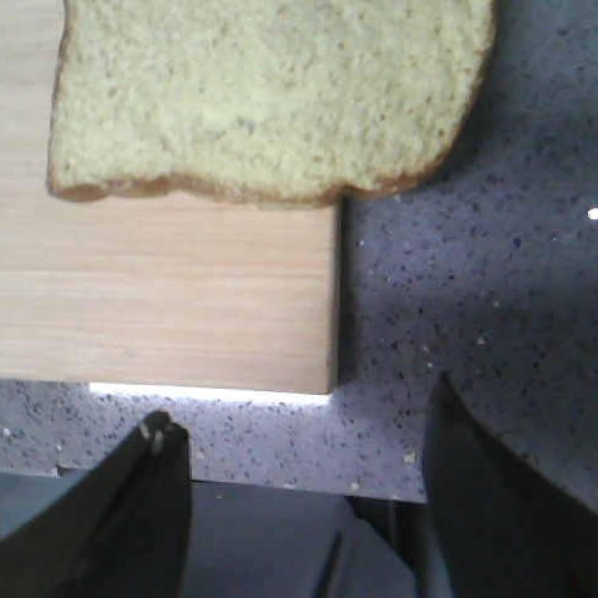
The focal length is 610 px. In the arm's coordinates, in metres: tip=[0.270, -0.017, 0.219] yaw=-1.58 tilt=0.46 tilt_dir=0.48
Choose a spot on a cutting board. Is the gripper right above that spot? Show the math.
Cutting board: at (178, 289)
Where the gripper would land: (373, 384)
Error right in the image ≈ -0.067 m
Error up in the image ≈ 0.035 m
Image right, in the arm's axes = (cos(yaw), sin(yaw)) = (cos(-1.58), sin(-1.58)) = (-0.009, -1.000)
Image up, in the arm's axes = (-sin(yaw), cos(yaw)) = (1.000, -0.009)
Move = error right * image right + error up * image up = -0.067 * (-0.009, -1.000) + 0.035 * (1.000, -0.009) = (0.036, 0.067) m
New position = tip + move = (0.270, -0.017) + (0.036, 0.067) = (0.306, 0.050) m
Distance to move = sqrt(0.036^2 + 0.067^2) = 0.076 m
Lined up (within 0.02 m)? 0.076 >= 0.02, so no
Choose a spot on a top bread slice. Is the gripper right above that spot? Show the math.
Top bread slice: at (284, 102)
Where the gripper would land: (373, 384)
Error right in the image ≈ -0.021 m
Error up in the image ≈ 0.094 m
Image right, in the arm's axes = (cos(yaw), sin(yaw)) = (cos(-1.58), sin(-1.58)) = (-0.009, -1.000)
Image up, in the arm's axes = (-sin(yaw), cos(yaw)) = (1.000, -0.009)
Move = error right * image right + error up * image up = -0.021 * (-0.009, -1.000) + 0.094 * (1.000, -0.009) = (0.094, 0.020) m
New position = tip + move = (0.270, -0.017) + (0.094, 0.020) = (0.364, 0.003) m
Distance to move = sqrt(0.094^2 + 0.020^2) = 0.096 m
Lined up (within 0.02 m)? 0.096 >= 0.02, so no
